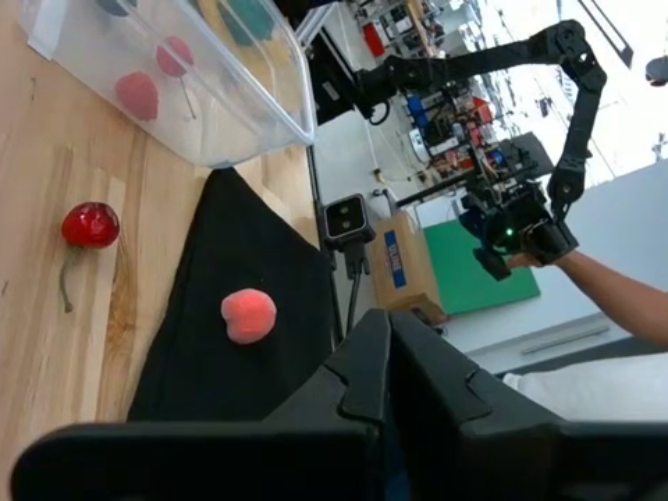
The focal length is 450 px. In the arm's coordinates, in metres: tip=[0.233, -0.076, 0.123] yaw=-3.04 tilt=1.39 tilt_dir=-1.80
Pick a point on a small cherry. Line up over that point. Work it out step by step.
Small cherry: at (89, 228)
Going straight down, the gripper lands at: (15, 462)
Offset right in the image ≈ -0.031 m, after correcting for the viewing angle (in raw pixels, the point is right of the landing spot)
Offset up in the image ≈ 0.089 m
Image right, in the arm's axes = (cos(yaw), sin(yaw)) = (cos(-3.04), sin(-3.04)) = (-0.995, -0.101)
Image up, in the arm's axes = (-sin(yaw), cos(yaw)) = (0.101, -0.995)
Move = offset right * image right + offset up * image up = -0.031 * (-0.995, -0.101) + 0.089 * (0.101, -0.995) = (0.040, -0.085) m
New position = tip + move = (0.233, -0.076) + (0.040, -0.085) = (0.273, -0.161) m
Distance to move = sqrt(0.040^2 + (-0.085)^2) = 0.094 m
Lined up to begin with (within 0.02 m)? 0.094 >= 0.02, so no
